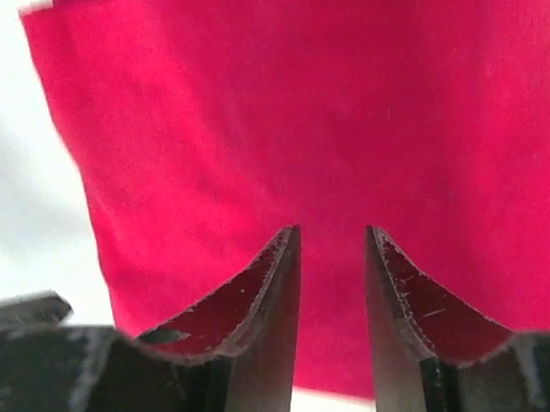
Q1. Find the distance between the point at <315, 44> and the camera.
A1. 22.7cm

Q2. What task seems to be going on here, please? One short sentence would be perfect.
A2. The gripper seems to be handling or getting ready to handle a piece of cloth.

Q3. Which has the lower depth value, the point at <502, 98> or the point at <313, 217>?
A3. The point at <502, 98>

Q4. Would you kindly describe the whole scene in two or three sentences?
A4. A large piece of bright red or crimson fabric lies over a white surface and fills most of the view. Two dark gripper fingers reach in from the bottom of the photo, with a gap between them. The image is a little blurry, and the white surface shows mainly along the left side.

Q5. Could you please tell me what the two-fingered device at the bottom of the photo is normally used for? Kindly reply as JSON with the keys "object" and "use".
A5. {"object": "gripper", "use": "grasping and holding objects"}

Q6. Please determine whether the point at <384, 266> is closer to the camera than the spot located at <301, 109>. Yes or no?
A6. Yes

